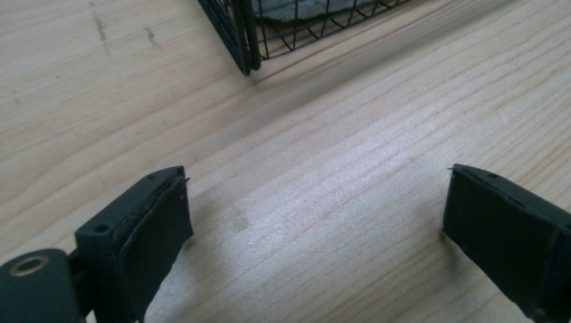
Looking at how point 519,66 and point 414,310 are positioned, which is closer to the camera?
point 414,310

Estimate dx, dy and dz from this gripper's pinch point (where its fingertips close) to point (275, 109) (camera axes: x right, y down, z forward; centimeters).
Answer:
(-1.4, -3.0, 1.1)

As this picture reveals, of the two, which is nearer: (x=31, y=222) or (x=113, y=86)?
(x=31, y=222)

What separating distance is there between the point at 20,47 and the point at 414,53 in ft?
0.620

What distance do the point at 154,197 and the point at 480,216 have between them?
0.274 feet

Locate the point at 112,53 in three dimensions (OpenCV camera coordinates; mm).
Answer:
(-83, -52, 140)

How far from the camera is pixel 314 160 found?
0.378 feet

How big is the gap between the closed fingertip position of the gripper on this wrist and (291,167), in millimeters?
9

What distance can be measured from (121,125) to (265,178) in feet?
0.219

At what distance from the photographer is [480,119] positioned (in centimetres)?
12.0

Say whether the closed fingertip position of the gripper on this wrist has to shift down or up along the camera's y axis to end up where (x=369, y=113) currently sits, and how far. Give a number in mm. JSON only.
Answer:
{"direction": "up", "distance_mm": 28}

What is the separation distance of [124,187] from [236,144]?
0.151 feet

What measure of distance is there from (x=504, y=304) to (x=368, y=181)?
2.29 inches

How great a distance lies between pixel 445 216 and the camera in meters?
0.098

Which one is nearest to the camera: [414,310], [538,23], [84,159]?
[414,310]

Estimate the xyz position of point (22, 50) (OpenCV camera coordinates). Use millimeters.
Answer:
(-128, -54, 141)

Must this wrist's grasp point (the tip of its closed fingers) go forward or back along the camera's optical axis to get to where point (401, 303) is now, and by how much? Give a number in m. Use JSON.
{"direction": "back", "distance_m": 0.019}

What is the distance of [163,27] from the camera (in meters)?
0.145

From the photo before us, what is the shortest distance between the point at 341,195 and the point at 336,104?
4.1 cm

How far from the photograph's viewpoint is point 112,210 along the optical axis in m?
0.064

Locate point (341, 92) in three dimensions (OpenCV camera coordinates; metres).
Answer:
(0.024, -0.030, 0.128)

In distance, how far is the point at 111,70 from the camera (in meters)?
0.135

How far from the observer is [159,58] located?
0.138 m

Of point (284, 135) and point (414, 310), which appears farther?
point (284, 135)

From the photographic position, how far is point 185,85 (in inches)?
5.16

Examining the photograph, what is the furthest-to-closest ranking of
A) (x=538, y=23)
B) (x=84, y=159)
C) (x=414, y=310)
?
(x=538, y=23)
(x=84, y=159)
(x=414, y=310)

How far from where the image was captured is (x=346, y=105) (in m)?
0.125
